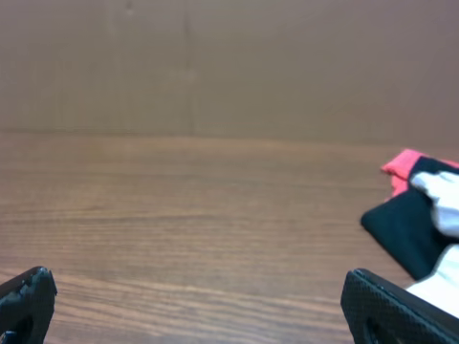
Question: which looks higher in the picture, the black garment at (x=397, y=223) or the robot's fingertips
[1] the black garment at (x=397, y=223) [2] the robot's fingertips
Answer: [1]

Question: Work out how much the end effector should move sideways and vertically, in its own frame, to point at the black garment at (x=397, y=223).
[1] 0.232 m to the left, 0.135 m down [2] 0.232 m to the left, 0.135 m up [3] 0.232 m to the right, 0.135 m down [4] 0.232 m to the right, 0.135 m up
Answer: [3]

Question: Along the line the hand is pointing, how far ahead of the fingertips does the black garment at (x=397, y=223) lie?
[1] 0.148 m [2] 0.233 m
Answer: [2]

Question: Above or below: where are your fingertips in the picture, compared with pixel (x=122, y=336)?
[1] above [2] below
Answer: [1]

